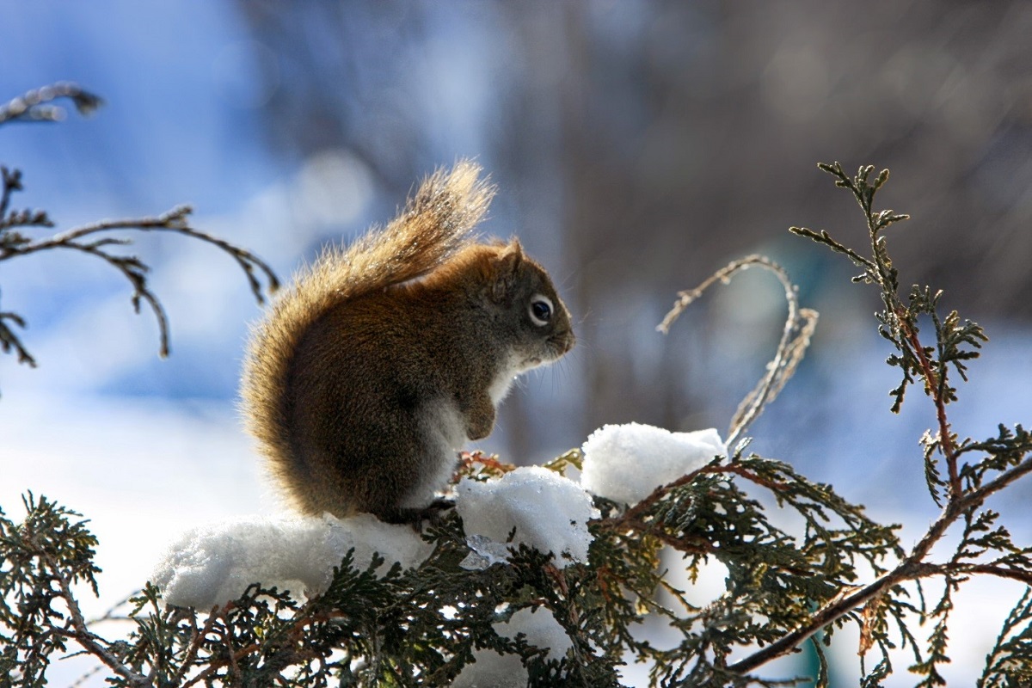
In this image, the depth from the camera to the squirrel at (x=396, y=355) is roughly 19 inches.
